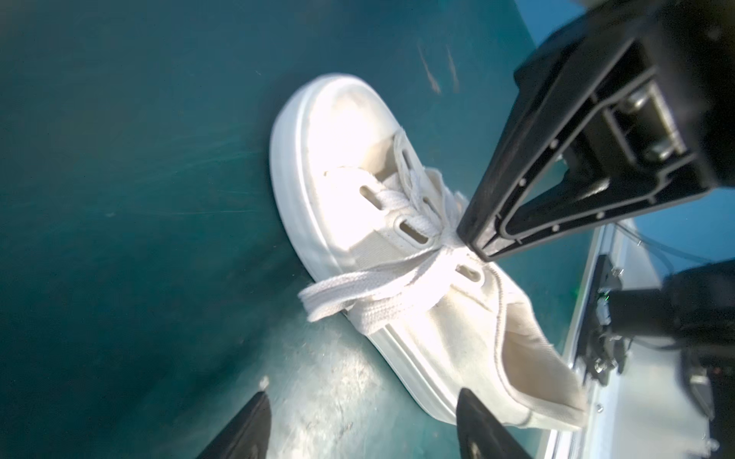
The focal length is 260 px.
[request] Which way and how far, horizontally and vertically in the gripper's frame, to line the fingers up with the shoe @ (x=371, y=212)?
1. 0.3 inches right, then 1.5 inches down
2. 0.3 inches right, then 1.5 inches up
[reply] 2. 0.3 inches right, then 1.5 inches up
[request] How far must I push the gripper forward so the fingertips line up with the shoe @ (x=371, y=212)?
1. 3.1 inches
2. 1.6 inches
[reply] 1. 3.1 inches
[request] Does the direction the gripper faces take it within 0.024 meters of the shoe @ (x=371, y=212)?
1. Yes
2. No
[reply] 2. No
